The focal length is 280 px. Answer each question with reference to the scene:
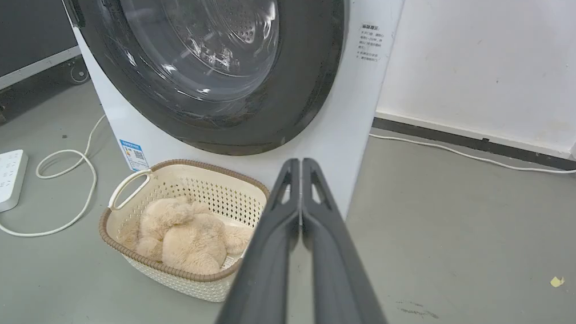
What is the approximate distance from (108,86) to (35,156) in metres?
0.517

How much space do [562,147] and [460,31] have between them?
515 millimetres

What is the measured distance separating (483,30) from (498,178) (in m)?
0.450

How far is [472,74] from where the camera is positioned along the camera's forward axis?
82.0 centimetres

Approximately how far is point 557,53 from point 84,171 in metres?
1.376

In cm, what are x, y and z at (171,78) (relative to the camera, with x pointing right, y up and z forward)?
(-22.4, 16.1, 53.9)

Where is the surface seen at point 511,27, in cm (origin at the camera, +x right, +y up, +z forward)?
(60.4, 36.2, 71.3)

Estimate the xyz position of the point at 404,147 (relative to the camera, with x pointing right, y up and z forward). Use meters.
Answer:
(0.407, 0.053, 0.972)

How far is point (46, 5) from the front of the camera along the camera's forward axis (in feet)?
3.281

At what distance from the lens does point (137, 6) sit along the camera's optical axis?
0.488m

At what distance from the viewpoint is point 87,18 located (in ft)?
1.574

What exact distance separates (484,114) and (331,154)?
0.683 metres

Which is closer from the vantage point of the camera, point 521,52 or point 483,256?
point 483,256

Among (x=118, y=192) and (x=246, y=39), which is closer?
(x=246, y=39)

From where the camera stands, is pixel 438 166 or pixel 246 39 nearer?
pixel 246 39

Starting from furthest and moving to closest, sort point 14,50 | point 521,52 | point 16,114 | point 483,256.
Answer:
point 16,114 → point 14,50 → point 521,52 → point 483,256

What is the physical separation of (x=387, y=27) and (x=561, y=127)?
862 millimetres

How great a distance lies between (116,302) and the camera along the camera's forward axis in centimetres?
56.6

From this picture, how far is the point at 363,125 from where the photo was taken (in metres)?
0.446

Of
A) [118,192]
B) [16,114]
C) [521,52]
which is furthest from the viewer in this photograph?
[16,114]

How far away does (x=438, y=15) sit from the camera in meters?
0.758

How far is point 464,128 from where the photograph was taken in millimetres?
930

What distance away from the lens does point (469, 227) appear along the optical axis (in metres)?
0.723
